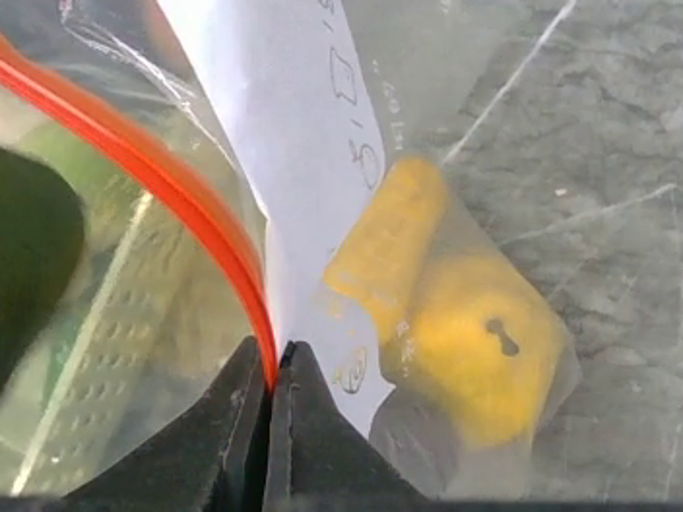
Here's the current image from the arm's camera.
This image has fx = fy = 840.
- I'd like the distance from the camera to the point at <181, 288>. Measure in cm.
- 38.4 cm.
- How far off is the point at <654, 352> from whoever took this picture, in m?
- 0.360 m.
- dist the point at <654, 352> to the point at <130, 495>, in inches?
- 12.6 in.
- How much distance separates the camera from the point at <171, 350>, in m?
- 0.393 m.
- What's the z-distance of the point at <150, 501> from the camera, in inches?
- 3.0 in.
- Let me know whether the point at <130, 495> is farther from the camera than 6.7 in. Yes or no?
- No.
